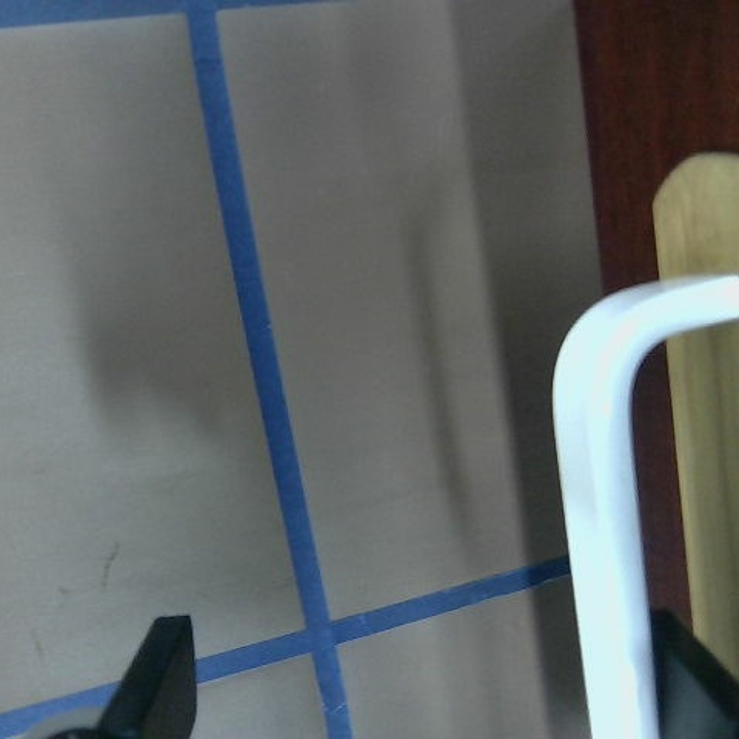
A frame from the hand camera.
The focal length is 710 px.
The gripper's vertical error to the handle at column 604, row 350, expressed in its own frame, is 6.4 cm up.
Along the camera's viewing axis, the handle at column 604, row 350 is 13.4 cm out.
With respect to the gripper tips, the lateral displacement of the handle at column 604, row 350 is 3.5 cm to the right.
